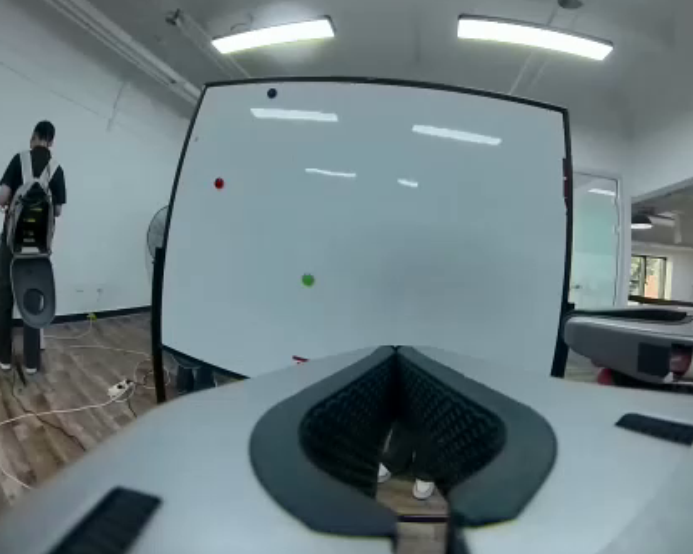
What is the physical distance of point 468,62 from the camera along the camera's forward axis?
6.262 feet

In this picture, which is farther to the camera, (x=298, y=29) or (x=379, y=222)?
(x=298, y=29)

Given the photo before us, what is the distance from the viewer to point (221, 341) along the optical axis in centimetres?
71.8

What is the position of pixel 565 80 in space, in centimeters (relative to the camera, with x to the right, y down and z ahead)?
(232.3, -207.3, 152.5)

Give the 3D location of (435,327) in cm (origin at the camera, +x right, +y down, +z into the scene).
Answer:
(20.6, 12.8, 58.4)

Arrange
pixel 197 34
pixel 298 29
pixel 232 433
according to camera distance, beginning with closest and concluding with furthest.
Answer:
pixel 232 433, pixel 298 29, pixel 197 34

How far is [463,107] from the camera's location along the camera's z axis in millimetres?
502

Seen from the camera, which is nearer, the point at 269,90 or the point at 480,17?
the point at 269,90

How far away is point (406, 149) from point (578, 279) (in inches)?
128.17

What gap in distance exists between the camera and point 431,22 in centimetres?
158.4

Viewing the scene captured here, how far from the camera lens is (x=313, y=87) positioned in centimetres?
58.5

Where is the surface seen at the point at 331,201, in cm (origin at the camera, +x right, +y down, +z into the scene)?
(-4.1, -18.5, 60.6)

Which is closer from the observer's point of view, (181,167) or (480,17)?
(181,167)

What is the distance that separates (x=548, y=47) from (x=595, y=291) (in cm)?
293.0

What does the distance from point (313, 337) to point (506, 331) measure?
0.48 metres

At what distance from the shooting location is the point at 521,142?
18.85 inches

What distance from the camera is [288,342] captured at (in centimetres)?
67.1

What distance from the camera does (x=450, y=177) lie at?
21.05 inches

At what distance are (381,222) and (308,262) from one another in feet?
0.68

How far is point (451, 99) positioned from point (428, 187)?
26.1cm

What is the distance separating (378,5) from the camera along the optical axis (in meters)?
1.56

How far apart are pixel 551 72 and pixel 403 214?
9.624 feet

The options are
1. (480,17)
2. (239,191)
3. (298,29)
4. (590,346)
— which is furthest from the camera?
(298,29)
